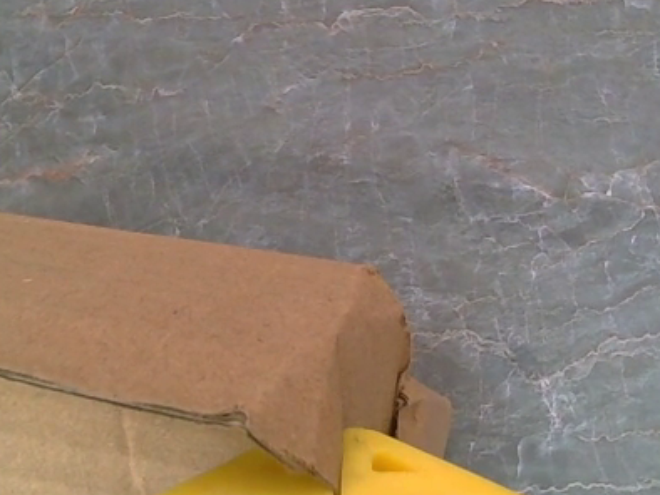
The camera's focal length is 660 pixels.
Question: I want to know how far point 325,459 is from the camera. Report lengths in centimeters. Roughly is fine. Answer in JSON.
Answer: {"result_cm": 8}

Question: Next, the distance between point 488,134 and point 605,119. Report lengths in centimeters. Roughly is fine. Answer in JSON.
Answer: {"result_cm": 5}

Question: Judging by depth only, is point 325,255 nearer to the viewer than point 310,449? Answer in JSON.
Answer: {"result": false}

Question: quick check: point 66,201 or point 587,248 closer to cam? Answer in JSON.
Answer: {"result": "point 587,248"}

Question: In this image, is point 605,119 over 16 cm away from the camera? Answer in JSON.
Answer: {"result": true}

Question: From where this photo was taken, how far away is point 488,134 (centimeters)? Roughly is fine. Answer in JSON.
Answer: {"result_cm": 27}

